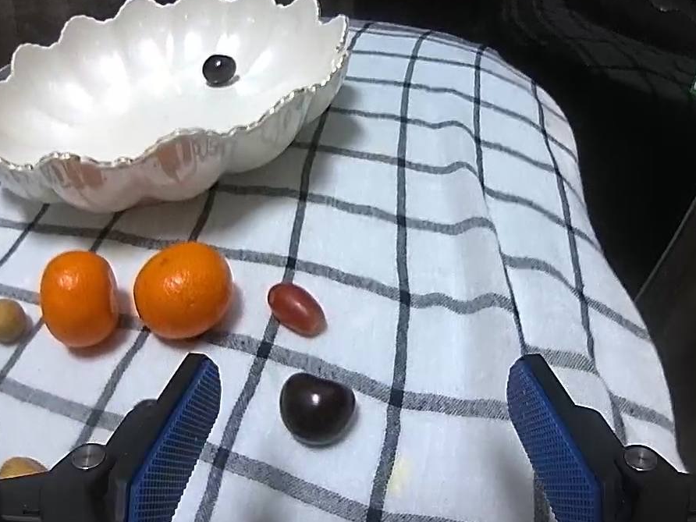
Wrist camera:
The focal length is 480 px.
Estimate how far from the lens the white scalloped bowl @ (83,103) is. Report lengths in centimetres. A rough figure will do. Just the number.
35
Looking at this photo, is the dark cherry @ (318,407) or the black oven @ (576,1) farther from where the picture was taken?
black oven
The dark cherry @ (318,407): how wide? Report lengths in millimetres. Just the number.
29
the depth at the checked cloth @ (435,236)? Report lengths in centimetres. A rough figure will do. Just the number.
26
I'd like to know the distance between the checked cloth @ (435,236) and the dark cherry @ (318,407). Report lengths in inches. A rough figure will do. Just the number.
5
